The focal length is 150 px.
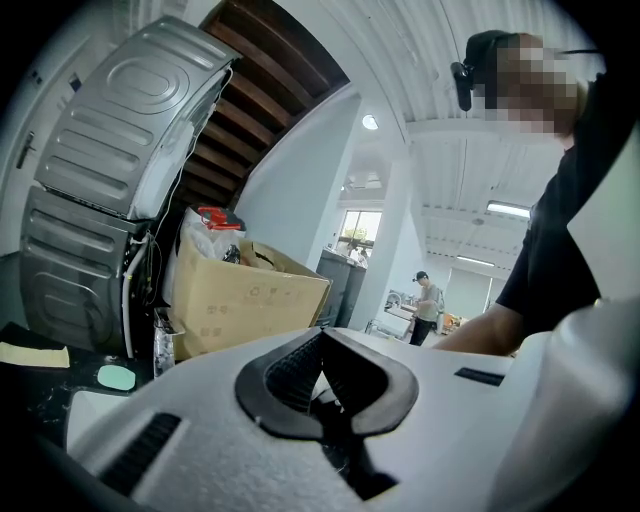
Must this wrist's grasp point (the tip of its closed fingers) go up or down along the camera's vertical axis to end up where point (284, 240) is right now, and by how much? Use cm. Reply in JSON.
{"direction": "up", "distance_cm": 14.7}

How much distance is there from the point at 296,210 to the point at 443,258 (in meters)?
5.688

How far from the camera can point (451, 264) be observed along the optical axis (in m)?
4.275

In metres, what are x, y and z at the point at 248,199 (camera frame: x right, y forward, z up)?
(-0.926, 1.809, 0.710)

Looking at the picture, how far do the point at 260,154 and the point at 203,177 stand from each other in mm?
795

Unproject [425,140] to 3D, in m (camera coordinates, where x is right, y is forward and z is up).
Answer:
(1.108, 1.162, 1.185)

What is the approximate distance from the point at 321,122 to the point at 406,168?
3.462 ft

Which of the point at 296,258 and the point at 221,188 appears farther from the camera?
the point at 221,188

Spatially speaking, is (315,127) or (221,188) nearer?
(315,127)

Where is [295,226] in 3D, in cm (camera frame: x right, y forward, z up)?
(-16.2, 100.7, 18.5)

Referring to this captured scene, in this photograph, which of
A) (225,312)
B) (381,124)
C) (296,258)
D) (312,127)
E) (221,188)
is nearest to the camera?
(225,312)

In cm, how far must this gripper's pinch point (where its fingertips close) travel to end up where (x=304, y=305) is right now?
52.1

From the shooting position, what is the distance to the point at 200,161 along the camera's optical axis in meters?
1.373

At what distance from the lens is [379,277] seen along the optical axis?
1.426m

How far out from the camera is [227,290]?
0.354 m

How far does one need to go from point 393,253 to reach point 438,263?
4.763 metres

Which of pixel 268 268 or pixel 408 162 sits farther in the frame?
pixel 408 162

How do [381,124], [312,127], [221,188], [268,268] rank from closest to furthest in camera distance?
[268,268]
[381,124]
[312,127]
[221,188]

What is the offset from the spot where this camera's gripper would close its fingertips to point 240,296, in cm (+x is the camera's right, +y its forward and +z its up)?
(-22.7, 27.4, -6.6)

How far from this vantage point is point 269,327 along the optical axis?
0.491 metres

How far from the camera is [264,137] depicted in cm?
130.8

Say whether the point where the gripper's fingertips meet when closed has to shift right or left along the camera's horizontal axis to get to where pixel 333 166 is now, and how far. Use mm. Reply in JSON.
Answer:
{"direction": "right", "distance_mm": 86}

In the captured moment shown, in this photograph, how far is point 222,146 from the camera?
1285 mm

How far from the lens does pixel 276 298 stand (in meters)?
0.478

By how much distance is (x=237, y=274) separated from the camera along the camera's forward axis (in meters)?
0.365

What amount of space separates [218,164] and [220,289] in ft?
5.973

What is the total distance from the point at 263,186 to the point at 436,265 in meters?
5.826
